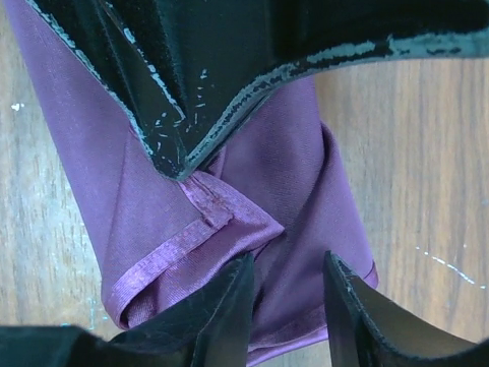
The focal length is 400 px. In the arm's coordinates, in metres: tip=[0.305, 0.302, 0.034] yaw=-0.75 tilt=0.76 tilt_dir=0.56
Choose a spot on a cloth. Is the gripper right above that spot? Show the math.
Cloth: pixel (274, 197)
Where the gripper would land: (285, 260)
Offset right in the image: about -0.003 m
Offset up in the image: about 0.023 m
Image right, in the arm's axes = (cos(yaw), sin(yaw)) = (cos(-0.75), sin(-0.75)) = (0.732, -0.682)
Image up, in the arm's axes = (-sin(yaw), cos(yaw)) = (0.682, 0.732)
Move = offset right * image right + offset up * image up = -0.003 * (0.732, -0.682) + 0.023 * (0.682, 0.732) = (0.013, 0.019) m
Target = tip + move = (0.305, 0.302) + (0.013, 0.019) = (0.318, 0.321) m
Distance to move = sqrt(0.013^2 + 0.019^2) = 0.023 m
Lined up (within 0.02 m)? 0.023 >= 0.02, so no
